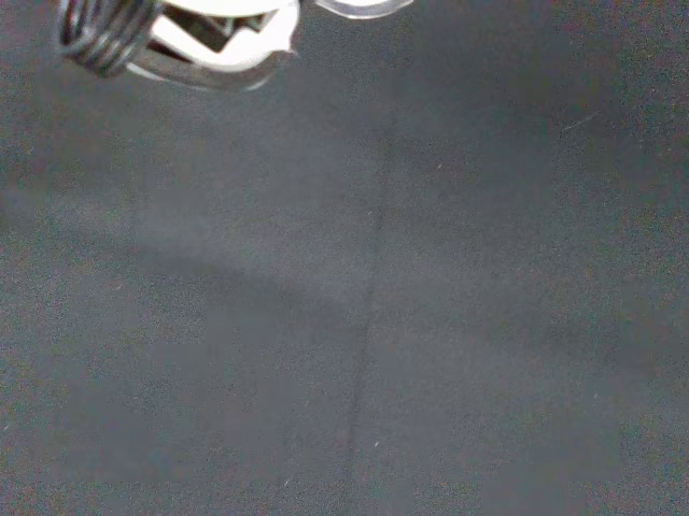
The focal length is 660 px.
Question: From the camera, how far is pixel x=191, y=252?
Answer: around 32.0 centimeters

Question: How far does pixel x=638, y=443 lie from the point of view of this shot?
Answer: around 35.3 centimeters

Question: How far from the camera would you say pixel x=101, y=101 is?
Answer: around 34.0 centimeters

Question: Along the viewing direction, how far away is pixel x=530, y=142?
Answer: around 42.6 centimeters

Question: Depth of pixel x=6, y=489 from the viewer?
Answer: around 25.5 centimeters

